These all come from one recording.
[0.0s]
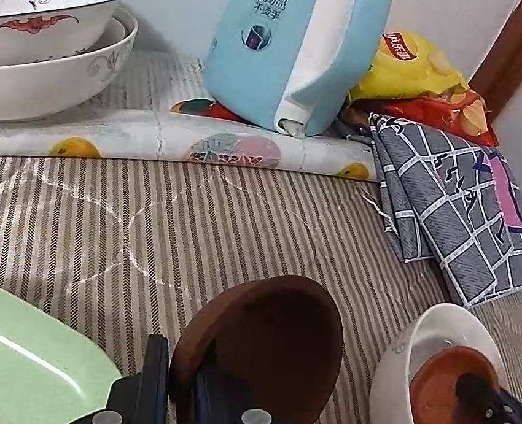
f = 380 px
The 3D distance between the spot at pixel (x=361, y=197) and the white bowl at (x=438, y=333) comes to 160mm.
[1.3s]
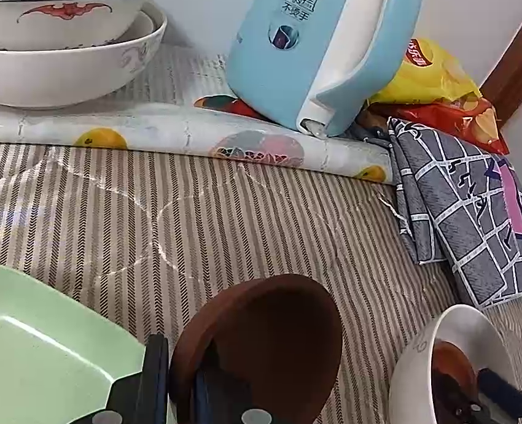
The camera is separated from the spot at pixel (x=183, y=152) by 280mm.
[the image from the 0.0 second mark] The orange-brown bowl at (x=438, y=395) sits 199mm from the camera.
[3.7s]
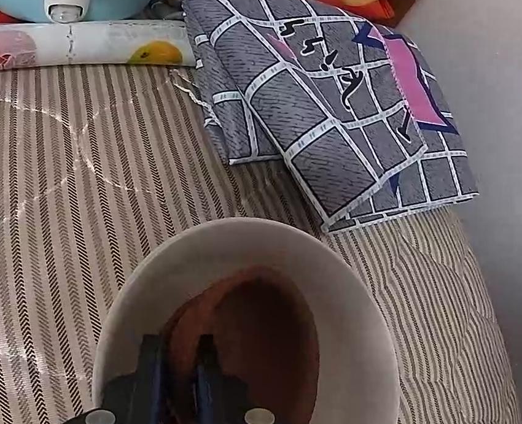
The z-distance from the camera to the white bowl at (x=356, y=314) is 156mm.
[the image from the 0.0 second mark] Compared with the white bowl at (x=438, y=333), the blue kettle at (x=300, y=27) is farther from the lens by 49mm.
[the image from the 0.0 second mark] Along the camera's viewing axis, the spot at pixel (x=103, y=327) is 190mm out.
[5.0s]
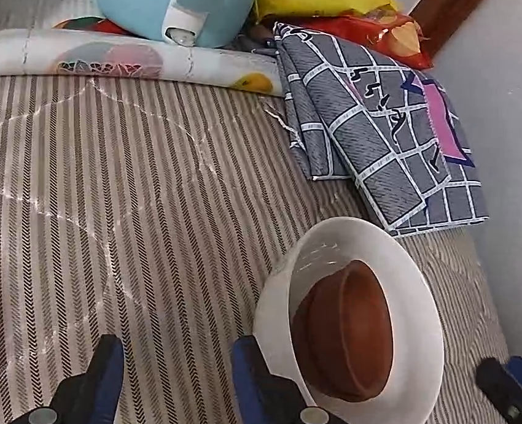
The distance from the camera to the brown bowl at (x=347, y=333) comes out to 175mm.
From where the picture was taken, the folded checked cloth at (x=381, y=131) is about 273mm away.
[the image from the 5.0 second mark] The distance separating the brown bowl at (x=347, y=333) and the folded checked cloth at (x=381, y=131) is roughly 162mm.
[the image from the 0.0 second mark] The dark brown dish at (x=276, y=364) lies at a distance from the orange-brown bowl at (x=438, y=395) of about 141mm.
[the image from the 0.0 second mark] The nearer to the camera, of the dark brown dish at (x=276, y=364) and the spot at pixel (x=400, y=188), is the dark brown dish at (x=276, y=364).
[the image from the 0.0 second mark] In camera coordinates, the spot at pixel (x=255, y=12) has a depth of 291mm.
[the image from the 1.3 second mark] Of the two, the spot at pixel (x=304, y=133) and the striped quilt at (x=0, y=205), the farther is the spot at pixel (x=304, y=133).
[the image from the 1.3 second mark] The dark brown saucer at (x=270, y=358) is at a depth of 134mm.
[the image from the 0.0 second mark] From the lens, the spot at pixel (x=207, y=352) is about 100mm away.
